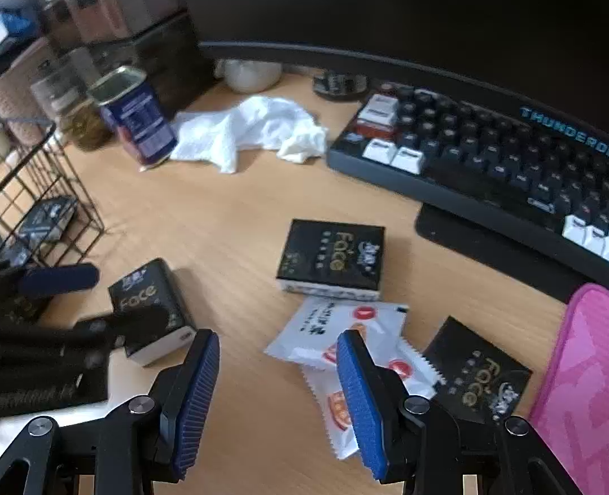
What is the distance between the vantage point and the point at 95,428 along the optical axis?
6.5cm

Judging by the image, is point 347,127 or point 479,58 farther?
point 347,127

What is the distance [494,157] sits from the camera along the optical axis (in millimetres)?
233

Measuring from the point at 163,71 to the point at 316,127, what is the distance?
20.7 centimetres

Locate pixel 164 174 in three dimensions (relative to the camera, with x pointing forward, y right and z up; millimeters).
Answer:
(316, -136, 72)

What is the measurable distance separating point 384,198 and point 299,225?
0.07 m

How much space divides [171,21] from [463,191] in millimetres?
348

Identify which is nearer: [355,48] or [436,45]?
[436,45]

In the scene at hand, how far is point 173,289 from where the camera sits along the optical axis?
21.9cm

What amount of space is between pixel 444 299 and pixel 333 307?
0.233 ft

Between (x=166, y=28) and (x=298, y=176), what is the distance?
0.24 meters

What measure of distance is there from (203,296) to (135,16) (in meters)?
0.30

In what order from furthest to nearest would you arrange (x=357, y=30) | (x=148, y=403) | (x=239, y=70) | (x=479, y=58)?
(x=239, y=70), (x=357, y=30), (x=479, y=58), (x=148, y=403)

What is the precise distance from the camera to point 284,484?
15.4cm

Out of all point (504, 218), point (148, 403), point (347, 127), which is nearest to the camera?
point (148, 403)

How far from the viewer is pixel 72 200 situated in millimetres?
291

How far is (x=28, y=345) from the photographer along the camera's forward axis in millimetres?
101

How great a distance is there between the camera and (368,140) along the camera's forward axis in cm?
26.8

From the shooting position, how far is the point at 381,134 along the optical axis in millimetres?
266

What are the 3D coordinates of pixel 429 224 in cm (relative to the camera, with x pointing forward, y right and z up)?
(23.7, 8.9, 1.6)

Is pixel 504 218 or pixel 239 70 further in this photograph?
pixel 239 70

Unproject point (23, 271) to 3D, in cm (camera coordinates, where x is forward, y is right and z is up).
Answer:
(16.2, -17.0, -1.5)

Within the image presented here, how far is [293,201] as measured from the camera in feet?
0.89
